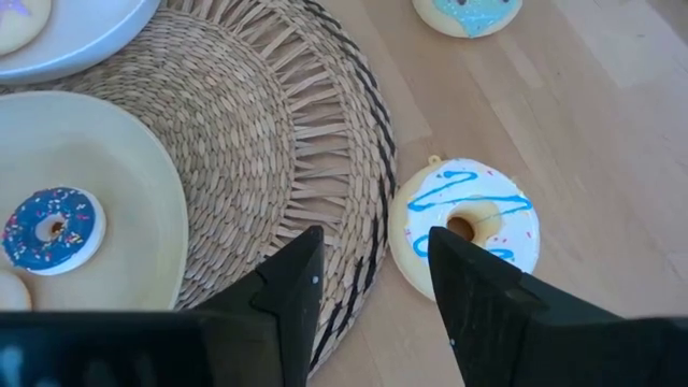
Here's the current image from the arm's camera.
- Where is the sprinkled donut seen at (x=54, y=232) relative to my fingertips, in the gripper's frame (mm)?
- You'd move 169 mm to the left, 30 mm down and 72 mm forward.
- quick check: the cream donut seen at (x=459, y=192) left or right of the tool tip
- Should be right.
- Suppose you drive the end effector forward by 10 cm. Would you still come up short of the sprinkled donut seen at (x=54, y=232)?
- no
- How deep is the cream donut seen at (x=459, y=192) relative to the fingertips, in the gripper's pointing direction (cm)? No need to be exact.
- 9 cm.
